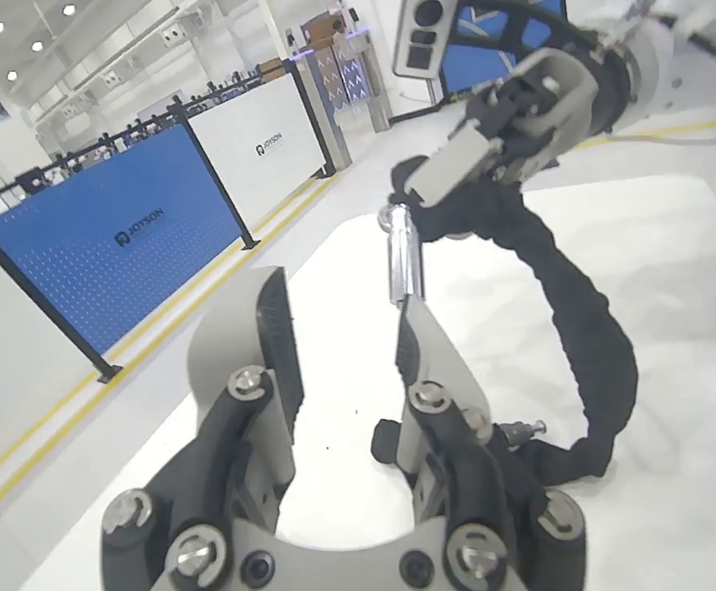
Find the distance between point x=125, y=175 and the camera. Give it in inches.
84.4 inches
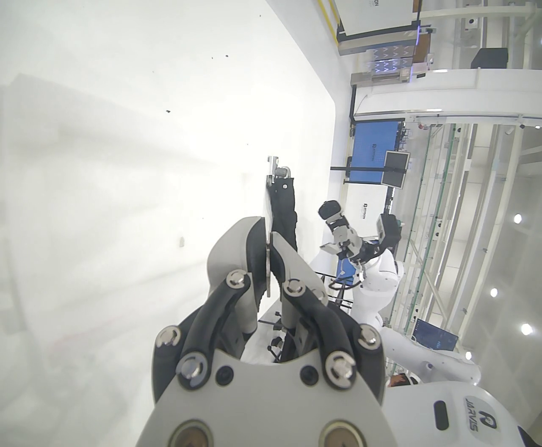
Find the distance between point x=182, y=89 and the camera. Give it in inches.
8.2 inches
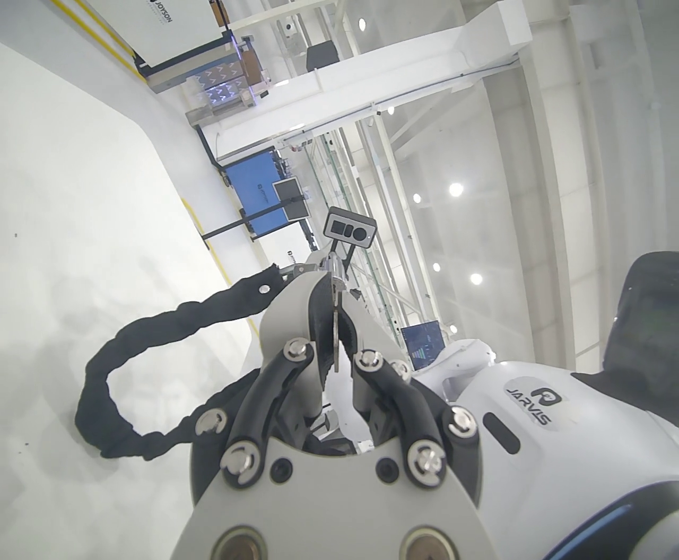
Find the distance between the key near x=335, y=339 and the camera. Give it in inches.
4.7 inches
